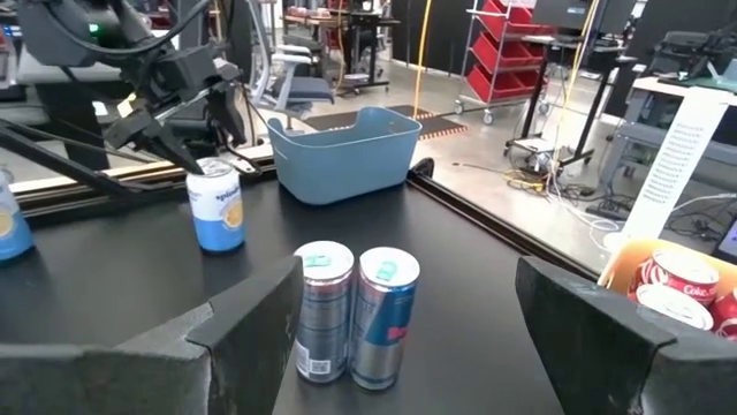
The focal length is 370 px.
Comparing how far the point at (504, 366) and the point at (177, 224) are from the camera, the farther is the point at (177, 224).
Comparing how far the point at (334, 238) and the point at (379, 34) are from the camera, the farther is the point at (379, 34).
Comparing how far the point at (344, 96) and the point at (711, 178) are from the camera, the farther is the point at (344, 96).
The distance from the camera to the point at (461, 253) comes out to 58.9 cm.
